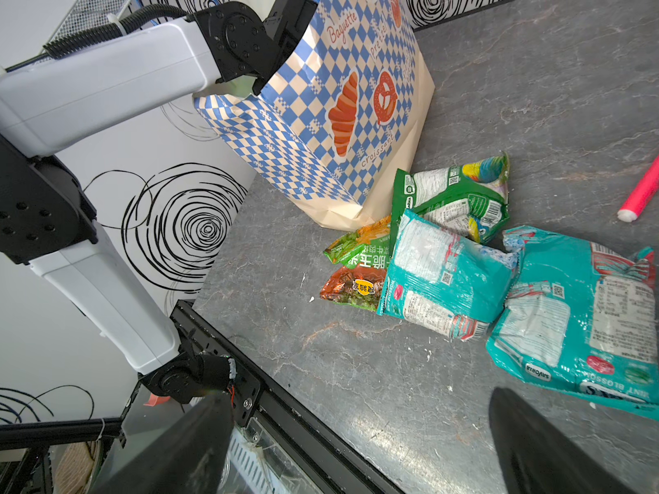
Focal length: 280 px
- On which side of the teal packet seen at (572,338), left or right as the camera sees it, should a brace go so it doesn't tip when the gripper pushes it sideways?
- right
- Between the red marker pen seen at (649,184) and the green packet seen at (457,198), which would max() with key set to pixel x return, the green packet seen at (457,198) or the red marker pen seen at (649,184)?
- the red marker pen
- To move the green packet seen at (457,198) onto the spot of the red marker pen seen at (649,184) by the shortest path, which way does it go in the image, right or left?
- right
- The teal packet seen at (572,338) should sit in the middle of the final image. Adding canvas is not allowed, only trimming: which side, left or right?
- left
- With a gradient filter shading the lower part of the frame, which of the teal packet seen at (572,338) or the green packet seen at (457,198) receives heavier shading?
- the teal packet
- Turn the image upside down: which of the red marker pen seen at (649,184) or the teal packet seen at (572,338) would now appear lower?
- the red marker pen
